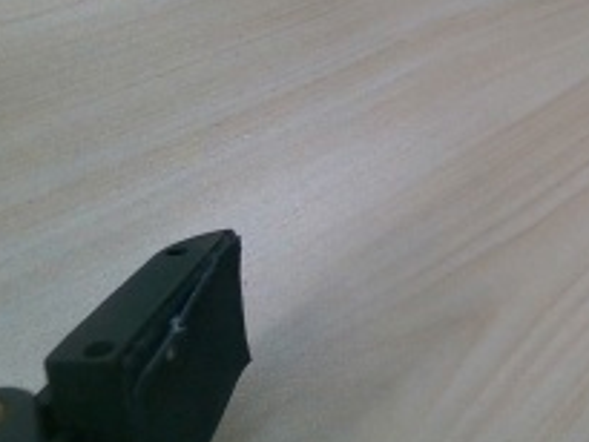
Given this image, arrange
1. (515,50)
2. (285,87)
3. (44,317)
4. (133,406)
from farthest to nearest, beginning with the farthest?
(515,50), (285,87), (44,317), (133,406)

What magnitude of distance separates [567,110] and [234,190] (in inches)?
4.15

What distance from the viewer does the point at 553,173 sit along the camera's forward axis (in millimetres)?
170

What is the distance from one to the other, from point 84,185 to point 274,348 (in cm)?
5.4

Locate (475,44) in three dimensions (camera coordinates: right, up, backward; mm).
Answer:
(56, 55, -186)

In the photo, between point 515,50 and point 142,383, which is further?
point 515,50

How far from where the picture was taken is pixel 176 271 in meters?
0.085

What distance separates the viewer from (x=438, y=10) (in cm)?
18.9

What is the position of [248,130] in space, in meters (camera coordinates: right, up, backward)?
(-0.011, 0.022, -0.158)

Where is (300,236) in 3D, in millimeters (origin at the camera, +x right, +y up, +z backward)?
(2, -4, -148)

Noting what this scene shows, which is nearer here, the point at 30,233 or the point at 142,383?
the point at 142,383

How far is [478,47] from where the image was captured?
186 millimetres

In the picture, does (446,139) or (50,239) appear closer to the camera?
(50,239)

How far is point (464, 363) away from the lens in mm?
141

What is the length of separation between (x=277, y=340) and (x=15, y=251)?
0.180 feet

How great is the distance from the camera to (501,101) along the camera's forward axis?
0.178m

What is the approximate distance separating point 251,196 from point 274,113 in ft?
0.081

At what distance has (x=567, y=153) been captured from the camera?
0.570 feet

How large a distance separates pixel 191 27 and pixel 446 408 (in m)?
0.115

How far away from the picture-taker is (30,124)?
149 mm

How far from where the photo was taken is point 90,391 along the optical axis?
6.7 centimetres

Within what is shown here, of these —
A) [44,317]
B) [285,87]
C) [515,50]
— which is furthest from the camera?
[515,50]
